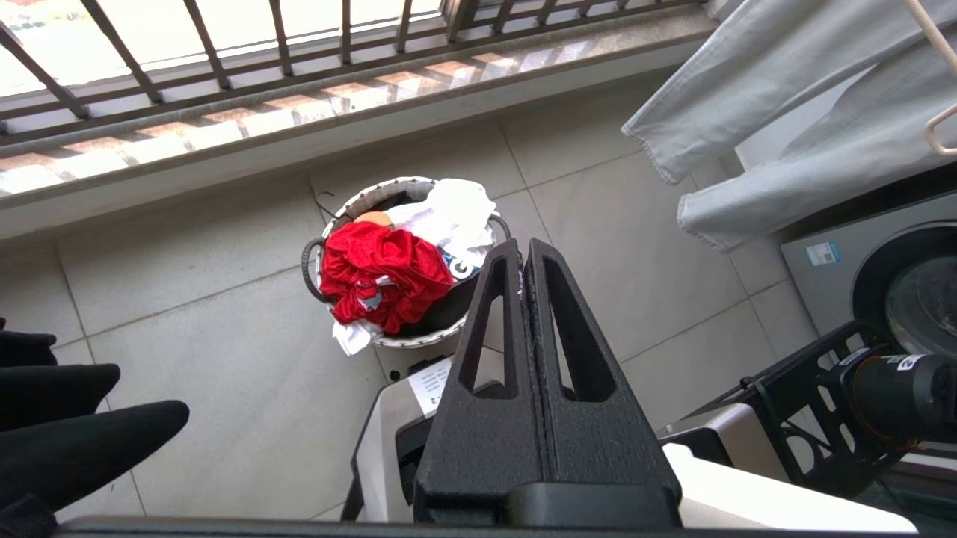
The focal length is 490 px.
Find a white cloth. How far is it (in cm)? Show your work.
Pixel: (446, 219)
Endpoints: (431, 243), (462, 180)
Span in pixels = √((462 − 431)² + (243 − 180)²) = 70 px
Real span ≈ 16.0 cm
Distance from the camera = focal length × real span ÷ span in pixels = 490 × 16.0 ÷ 70 = 112.0 cm
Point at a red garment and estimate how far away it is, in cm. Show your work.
Pixel: (374, 251)
Endpoints: (322, 265), (446, 293)
Span in pixels = √((446 − 322)² + (293 − 265)²) = 127 px
Real span ≈ 25.1 cm
Distance from the camera = focal length × real span ÷ span in pixels = 490 × 25.1 ÷ 127 = 96.8 cm
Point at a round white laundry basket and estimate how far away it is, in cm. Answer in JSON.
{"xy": [416, 185], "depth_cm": 108.6}
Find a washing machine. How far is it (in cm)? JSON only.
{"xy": [872, 267], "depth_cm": 142.2}
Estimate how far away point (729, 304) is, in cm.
167.9
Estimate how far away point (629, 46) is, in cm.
141.7
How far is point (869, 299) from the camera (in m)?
1.441
